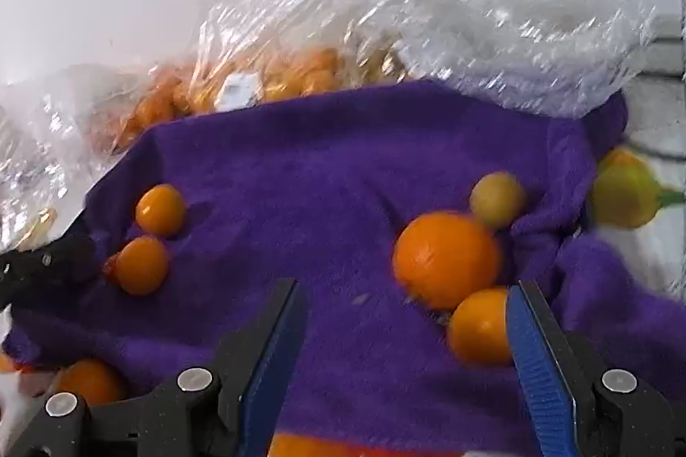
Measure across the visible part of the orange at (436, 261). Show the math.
Actual size ~ 4.1 cm
Edges: (401, 284), (488, 230)
Apparent size = sqrt((488 - 401)**2 + (284 - 230)**2) = 102 px
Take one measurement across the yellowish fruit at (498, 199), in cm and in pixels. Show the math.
Actual size ~ 2.5 cm
Edges: (478, 181), (517, 217)
Apparent size = sqrt((517 - 478)**2 + (217 - 181)**2) = 53 px
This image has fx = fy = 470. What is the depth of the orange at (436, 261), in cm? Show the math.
Depth = focal length * actual size / apparent size = 470 * 4.1 / 102 = 18.9 cm
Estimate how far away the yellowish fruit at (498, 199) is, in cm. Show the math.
Depth = focal length * actual size / apparent size = 470 * 2.5 / 53 = 22.2 cm
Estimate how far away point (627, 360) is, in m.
0.12
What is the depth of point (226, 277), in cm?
24.5
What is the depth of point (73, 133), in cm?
37.5
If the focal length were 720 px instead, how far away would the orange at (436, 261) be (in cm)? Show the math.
Depth = focal length * actual size / apparent size = 720 * 4.1 / 102 = 28.9 cm
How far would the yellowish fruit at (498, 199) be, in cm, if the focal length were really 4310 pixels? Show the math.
Depth = focal length * actual size / apparent size = 4310 * 2.5 / 53 = 203.3 cm
